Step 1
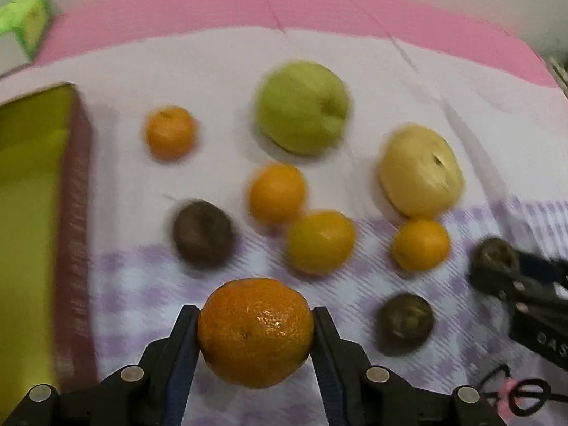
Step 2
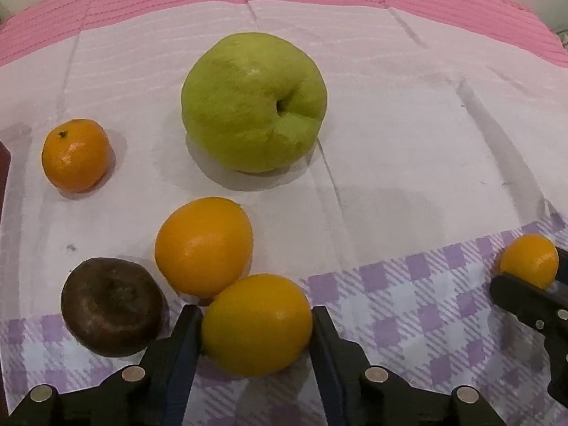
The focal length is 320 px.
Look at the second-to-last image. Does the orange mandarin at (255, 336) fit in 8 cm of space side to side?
yes

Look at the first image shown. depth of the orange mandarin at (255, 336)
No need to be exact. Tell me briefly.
In camera coordinates, the orange mandarin at (255, 336) has a depth of 10 cm.

